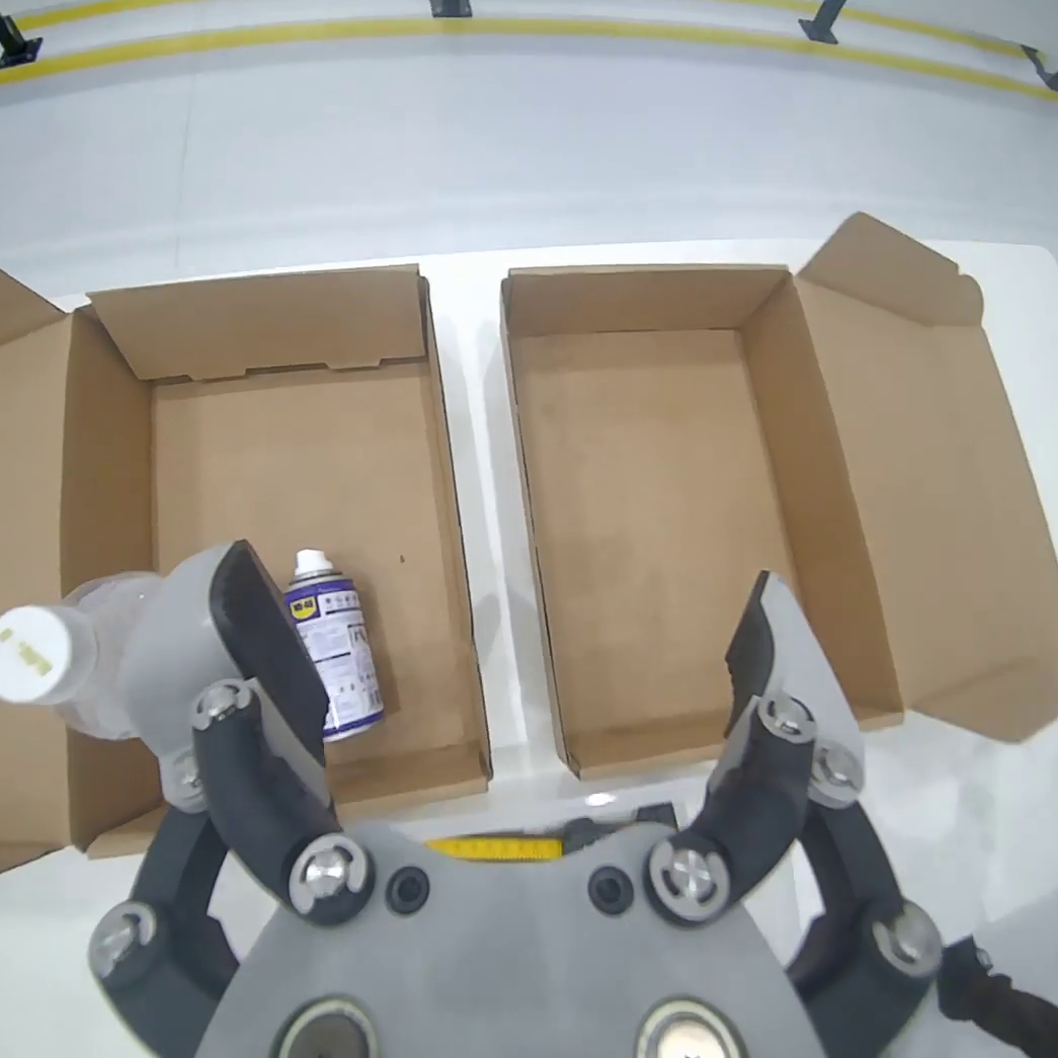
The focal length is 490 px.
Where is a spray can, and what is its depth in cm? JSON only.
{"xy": [322, 598], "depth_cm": 28.3}
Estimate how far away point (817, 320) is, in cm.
33.8
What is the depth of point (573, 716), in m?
0.328
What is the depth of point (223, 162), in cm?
133.9
